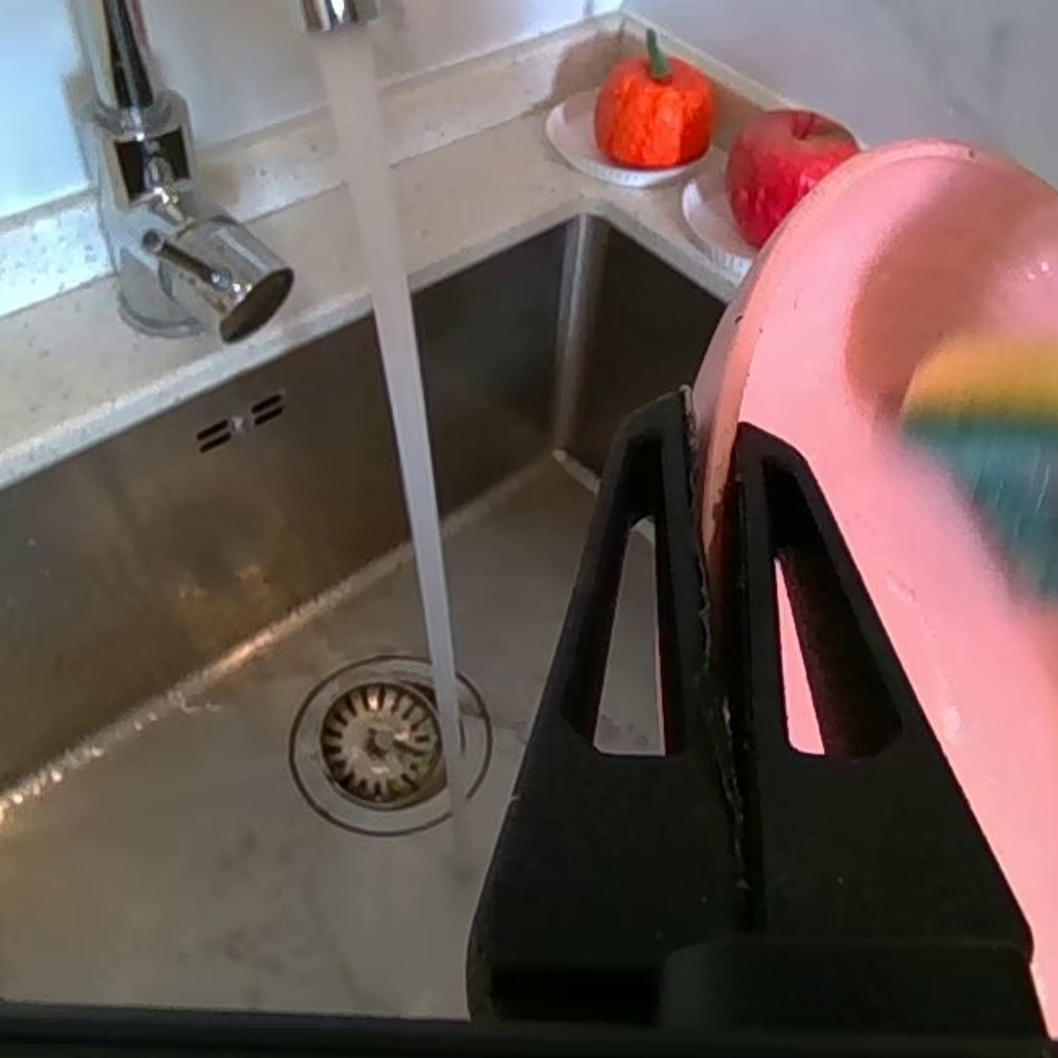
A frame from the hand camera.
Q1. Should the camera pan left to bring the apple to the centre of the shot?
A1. no

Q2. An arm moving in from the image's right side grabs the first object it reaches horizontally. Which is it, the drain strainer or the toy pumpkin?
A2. the toy pumpkin

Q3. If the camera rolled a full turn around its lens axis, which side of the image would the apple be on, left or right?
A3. right

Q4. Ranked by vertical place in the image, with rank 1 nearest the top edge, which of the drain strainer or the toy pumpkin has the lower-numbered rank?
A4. the toy pumpkin

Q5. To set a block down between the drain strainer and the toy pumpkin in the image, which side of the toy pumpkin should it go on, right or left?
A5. left

